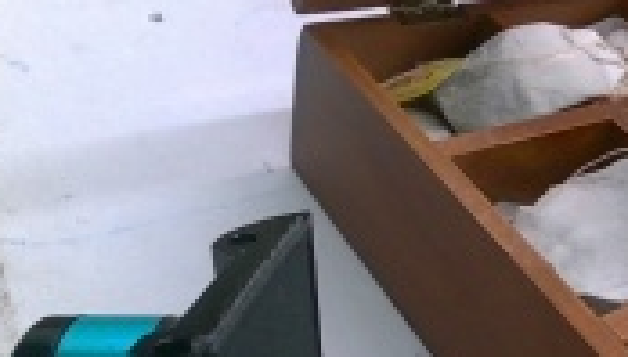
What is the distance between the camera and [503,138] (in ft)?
0.644

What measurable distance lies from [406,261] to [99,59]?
0.154 metres

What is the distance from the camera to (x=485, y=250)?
0.169m

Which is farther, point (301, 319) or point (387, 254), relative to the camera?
point (387, 254)

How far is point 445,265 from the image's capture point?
186 mm

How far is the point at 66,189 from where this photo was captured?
245 mm

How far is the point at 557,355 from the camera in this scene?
0.500ft

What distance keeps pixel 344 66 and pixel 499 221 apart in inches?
2.73

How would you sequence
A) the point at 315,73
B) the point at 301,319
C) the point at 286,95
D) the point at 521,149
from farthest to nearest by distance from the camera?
the point at 286,95 → the point at 315,73 → the point at 521,149 → the point at 301,319

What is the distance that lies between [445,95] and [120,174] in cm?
10.1

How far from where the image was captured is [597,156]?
8.39 inches

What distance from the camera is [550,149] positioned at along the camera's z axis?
0.204 meters

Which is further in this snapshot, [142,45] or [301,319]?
[142,45]

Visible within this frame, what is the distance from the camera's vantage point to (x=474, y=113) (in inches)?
8.70

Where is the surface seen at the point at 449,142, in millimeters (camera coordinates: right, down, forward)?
(34, -9, 193)

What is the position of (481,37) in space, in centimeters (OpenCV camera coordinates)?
(5.4, -4.6, 25.2)

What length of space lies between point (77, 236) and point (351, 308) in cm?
7.7

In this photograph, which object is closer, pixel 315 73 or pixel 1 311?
pixel 1 311

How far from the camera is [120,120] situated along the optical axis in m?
0.275

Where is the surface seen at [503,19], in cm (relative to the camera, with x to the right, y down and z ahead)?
(6.1, -5.1, 24.8)

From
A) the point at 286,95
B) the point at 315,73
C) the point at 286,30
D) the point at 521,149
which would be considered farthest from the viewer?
the point at 286,30

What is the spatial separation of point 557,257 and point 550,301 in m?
0.015

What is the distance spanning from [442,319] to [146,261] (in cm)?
8.3
